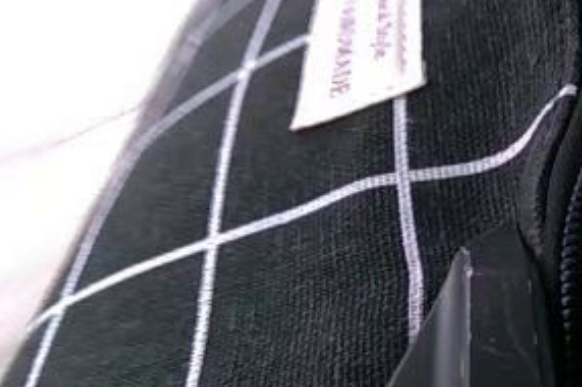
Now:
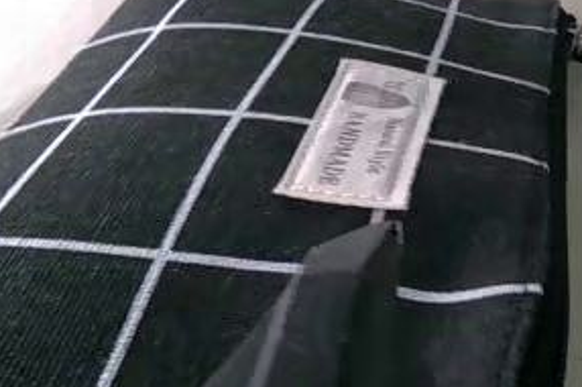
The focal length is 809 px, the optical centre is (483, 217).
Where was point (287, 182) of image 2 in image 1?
moved
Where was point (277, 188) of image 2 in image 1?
moved
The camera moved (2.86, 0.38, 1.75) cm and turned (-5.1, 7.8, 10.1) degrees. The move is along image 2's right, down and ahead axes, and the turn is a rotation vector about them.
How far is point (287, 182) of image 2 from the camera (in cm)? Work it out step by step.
Same point in image 1: it moved, so can't triangulate
Depth by eye ≈ 14.9 cm
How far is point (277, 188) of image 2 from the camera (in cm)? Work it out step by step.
Same point in image 1: it moved, so can't triangulate
Depth by eye ≈ 14.7 cm
